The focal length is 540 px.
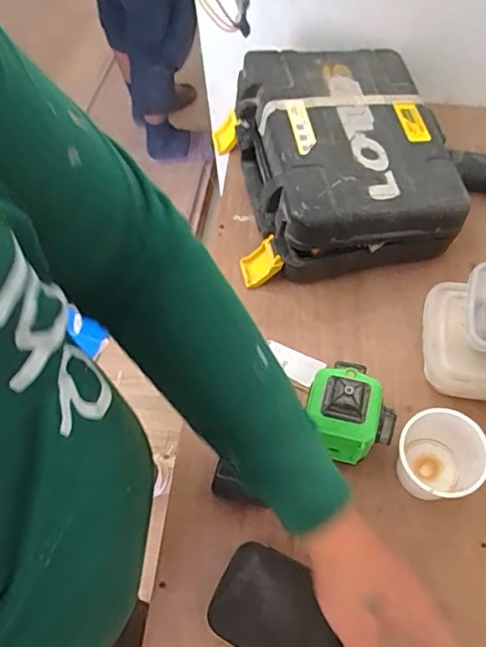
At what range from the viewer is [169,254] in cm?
37.0

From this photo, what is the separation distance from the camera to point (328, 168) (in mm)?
688

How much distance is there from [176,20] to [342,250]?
39.29 inches

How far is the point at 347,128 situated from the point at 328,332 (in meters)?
0.272

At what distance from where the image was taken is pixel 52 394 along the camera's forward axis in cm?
32.1

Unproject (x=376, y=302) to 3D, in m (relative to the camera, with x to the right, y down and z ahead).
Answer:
(0.187, -0.028, 0.742)

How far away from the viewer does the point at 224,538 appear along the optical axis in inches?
23.72

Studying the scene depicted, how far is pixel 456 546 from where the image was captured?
0.582m

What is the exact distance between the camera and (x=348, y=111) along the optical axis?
749 mm

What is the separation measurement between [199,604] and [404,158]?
60.3 cm

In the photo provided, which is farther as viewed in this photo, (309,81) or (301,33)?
(301,33)

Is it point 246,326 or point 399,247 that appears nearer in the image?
point 246,326

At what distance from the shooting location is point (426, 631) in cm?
37.0

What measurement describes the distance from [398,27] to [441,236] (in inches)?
13.41

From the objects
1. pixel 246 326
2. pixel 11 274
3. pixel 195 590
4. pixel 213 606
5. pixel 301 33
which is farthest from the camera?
pixel 301 33

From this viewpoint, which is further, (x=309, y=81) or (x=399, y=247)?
(x=309, y=81)

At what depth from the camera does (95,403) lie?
0.362m

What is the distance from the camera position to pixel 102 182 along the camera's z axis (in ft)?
1.097

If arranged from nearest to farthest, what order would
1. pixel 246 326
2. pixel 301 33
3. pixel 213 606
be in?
pixel 246 326 < pixel 213 606 < pixel 301 33

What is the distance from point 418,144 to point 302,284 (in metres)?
0.242

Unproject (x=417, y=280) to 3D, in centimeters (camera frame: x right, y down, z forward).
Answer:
(25.3, -6.0, 76.8)

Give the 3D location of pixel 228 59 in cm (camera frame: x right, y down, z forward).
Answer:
(-1.9, -41.0, 88.5)

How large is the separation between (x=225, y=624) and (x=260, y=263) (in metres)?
0.448
